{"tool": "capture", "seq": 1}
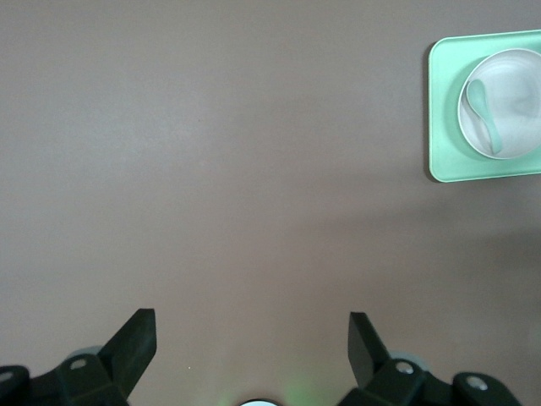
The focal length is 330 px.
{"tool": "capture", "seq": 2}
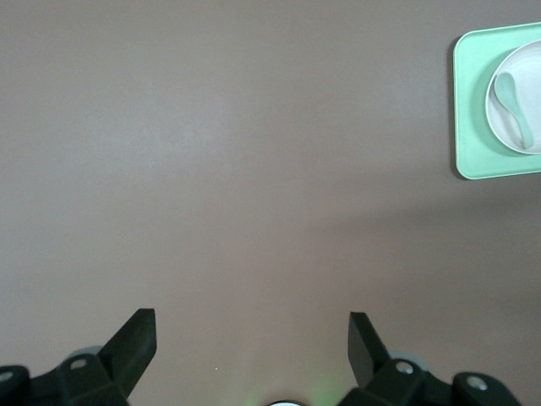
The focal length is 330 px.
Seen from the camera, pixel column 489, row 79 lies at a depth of 59.6 cm.
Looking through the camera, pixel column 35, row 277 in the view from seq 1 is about 65.0 cm away.
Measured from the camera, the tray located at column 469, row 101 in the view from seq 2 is 60.4 cm away.
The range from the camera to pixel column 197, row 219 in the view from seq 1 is 64.2 cm.
